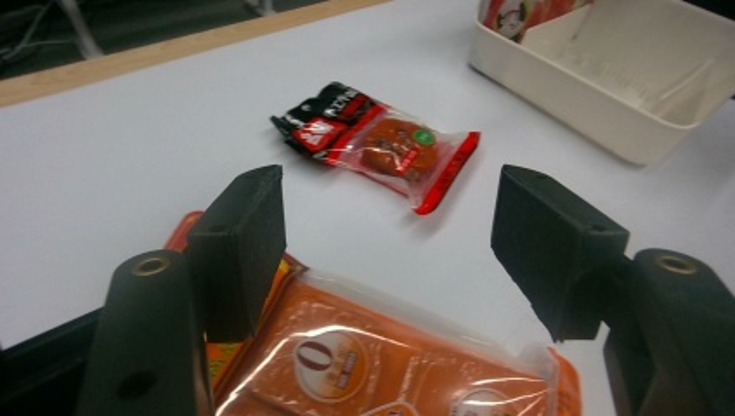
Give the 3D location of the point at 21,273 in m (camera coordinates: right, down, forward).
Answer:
(-0.200, 0.038, 0.217)

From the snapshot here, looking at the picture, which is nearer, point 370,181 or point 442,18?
point 370,181

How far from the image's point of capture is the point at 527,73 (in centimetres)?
36.2

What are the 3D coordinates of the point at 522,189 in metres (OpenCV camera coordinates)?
(0.039, -0.004, 0.093)

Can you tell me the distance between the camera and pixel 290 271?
0.228 metres

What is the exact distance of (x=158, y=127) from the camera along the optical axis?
0.306 metres

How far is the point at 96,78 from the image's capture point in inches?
13.60

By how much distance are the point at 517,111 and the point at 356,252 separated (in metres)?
0.238

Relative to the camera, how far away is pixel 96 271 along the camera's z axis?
0.223m

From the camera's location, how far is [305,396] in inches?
6.89

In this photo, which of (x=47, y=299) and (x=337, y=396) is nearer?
(x=337, y=396)

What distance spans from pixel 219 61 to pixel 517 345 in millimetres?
364

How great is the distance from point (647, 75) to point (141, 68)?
1.706 ft

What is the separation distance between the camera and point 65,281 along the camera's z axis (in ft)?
0.711

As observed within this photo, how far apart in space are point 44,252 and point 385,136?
0.239 m

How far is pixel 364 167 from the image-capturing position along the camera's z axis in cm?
28.6

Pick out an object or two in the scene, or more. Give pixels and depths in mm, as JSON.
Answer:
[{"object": "small packet", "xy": [382, 144], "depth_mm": 291}]

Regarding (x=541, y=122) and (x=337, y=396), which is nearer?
(x=337, y=396)
